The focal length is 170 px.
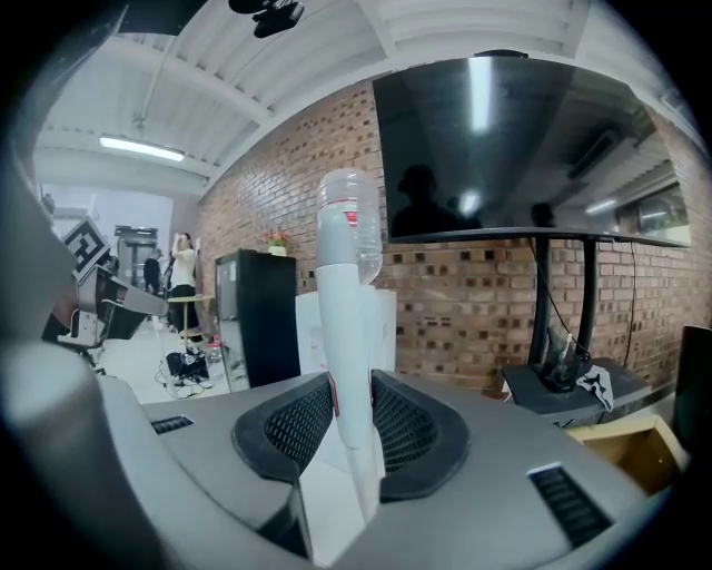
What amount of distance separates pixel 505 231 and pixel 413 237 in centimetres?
23.6

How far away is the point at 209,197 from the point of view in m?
2.06

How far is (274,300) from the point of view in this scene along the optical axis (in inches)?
37.74

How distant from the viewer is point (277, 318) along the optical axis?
0.98 m

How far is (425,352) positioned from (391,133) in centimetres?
94.2

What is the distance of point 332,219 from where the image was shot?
95mm

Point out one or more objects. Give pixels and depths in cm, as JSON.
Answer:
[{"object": "white handle", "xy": [340, 278], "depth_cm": 9.4}]

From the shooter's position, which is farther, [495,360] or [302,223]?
[302,223]

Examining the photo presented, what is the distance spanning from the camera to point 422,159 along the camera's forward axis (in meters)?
0.40

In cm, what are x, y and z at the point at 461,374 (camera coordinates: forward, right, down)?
(71.0, 52.8, 46.2)

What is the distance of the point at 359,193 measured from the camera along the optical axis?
0.56 m

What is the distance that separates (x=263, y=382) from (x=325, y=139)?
1.69 m

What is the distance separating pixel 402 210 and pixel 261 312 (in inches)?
34.46

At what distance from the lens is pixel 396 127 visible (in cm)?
42.0

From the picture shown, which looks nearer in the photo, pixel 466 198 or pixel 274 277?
pixel 466 198

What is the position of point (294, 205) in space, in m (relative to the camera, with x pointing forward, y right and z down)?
(1.145, -0.461, -0.577)

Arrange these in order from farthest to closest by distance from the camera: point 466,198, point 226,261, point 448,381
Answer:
point 226,261 → point 448,381 → point 466,198

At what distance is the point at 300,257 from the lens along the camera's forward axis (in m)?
1.12
